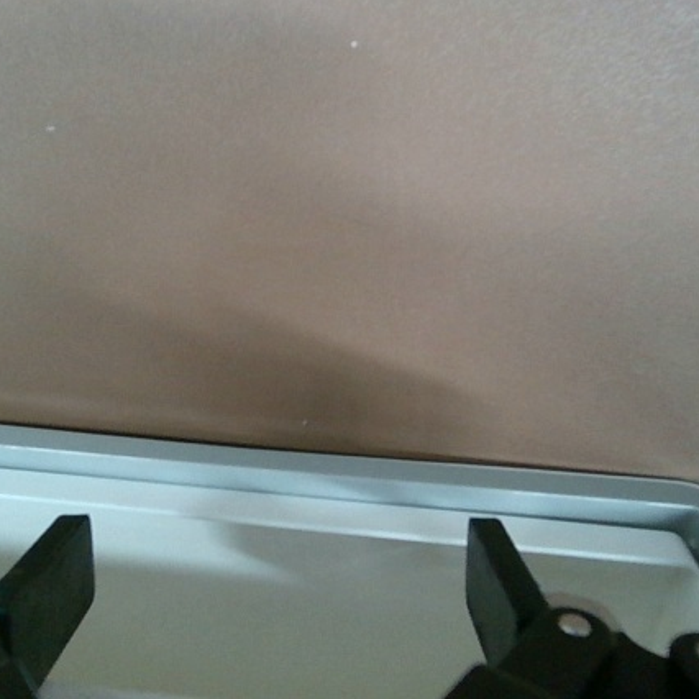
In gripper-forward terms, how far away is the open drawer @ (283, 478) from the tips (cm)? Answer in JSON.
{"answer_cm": 1.9}

